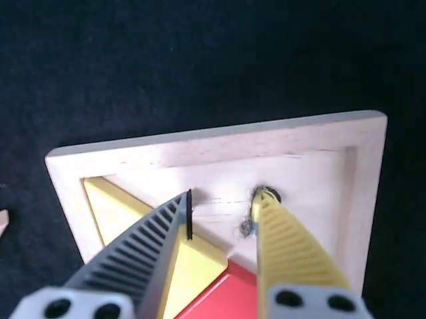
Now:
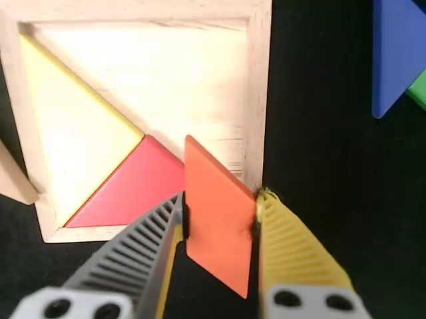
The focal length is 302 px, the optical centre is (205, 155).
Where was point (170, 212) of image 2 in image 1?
on the gripper
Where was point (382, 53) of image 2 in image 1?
out of view
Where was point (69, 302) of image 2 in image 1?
on the gripper
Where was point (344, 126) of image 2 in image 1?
out of view
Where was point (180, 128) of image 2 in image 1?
hidden
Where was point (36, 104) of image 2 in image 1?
hidden
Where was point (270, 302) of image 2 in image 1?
on the gripper
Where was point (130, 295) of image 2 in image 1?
on the gripper
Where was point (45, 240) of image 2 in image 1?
out of view
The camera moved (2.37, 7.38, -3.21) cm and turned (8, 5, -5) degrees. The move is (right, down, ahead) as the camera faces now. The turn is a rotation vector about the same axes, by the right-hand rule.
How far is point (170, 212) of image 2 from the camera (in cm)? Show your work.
Same point in image 1: it moves with the camera, so can't triangulate
Depth by eye: about 11.9 cm
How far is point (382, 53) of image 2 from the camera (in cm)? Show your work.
Same point in image 1: out of view, so can't triangulate
Depth by eye: about 13.9 cm
